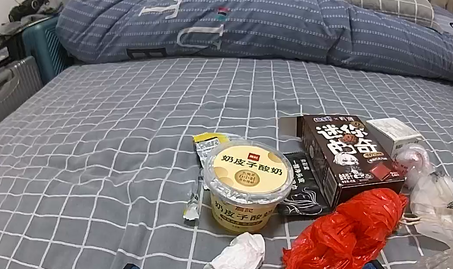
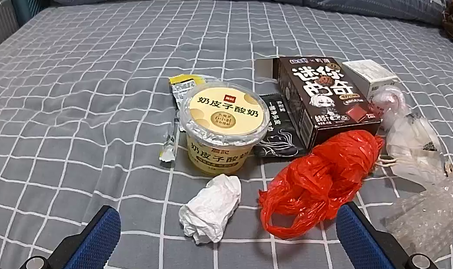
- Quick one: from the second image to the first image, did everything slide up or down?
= down
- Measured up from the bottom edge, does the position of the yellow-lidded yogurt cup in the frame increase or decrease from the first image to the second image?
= increase
